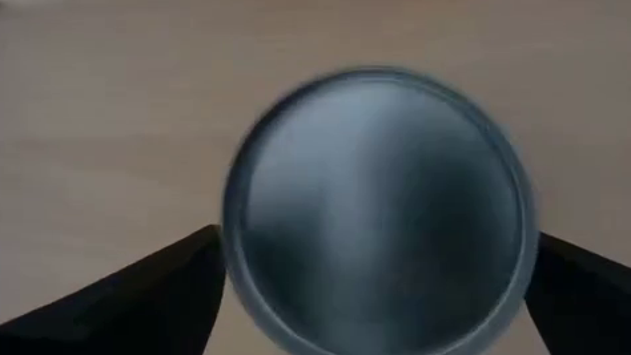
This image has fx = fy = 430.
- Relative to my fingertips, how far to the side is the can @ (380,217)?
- left 0.2 cm
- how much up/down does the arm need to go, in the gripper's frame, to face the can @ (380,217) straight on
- up 1.6 cm
